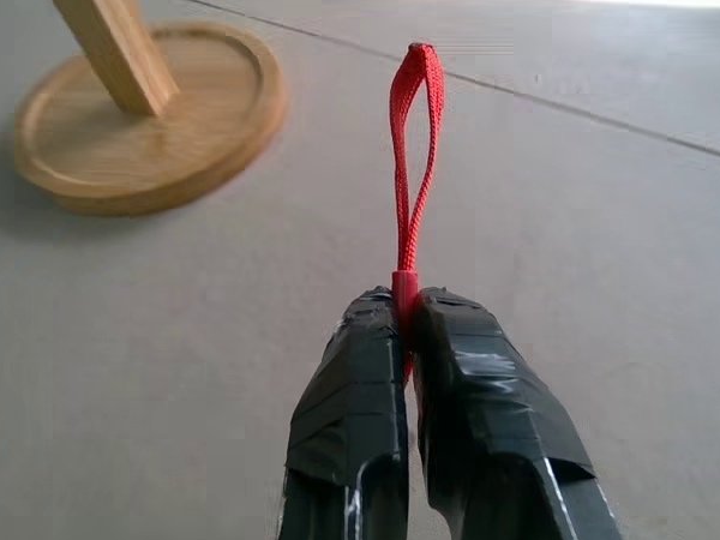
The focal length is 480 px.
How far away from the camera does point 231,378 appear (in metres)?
0.160

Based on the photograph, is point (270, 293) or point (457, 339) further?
point (270, 293)

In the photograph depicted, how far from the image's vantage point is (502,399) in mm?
61

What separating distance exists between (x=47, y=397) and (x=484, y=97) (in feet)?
0.740

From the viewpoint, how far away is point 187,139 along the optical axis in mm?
216

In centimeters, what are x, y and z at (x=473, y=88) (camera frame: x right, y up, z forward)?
(5.7, 9.2, 23.9)

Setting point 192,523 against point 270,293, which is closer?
point 192,523

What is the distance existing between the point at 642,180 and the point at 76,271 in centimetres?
23.7

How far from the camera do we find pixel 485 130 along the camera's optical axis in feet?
0.723

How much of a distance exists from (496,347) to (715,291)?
0.139m

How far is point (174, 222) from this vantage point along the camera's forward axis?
20.4 centimetres

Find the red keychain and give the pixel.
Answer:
(411, 157)

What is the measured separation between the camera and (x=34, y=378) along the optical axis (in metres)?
0.166

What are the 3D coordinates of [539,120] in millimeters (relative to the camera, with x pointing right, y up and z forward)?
(84, 70, 221)

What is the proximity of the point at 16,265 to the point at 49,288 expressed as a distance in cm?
2.4

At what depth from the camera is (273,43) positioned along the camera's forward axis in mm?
278

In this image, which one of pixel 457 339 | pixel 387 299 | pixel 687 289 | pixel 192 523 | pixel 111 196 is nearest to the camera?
pixel 457 339

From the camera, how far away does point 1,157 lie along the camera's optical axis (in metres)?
0.236
